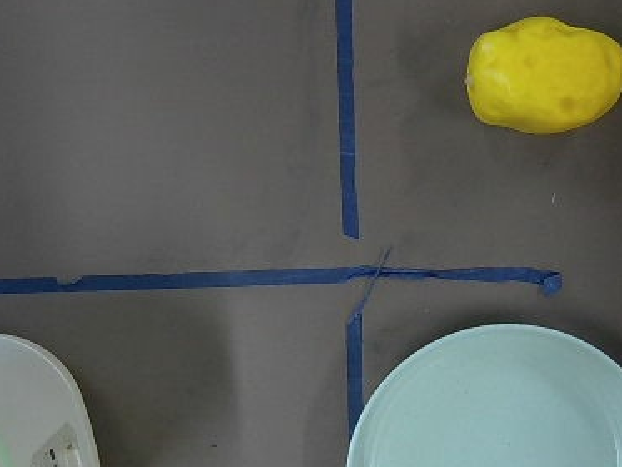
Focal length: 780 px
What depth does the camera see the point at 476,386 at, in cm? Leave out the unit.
49.0
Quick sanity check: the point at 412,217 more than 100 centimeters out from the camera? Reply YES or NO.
NO
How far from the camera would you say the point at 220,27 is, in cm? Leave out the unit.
49.1
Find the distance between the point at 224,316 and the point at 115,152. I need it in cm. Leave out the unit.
12.5
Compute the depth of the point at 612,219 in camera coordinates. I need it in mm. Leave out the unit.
492
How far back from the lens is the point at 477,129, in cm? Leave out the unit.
49.1
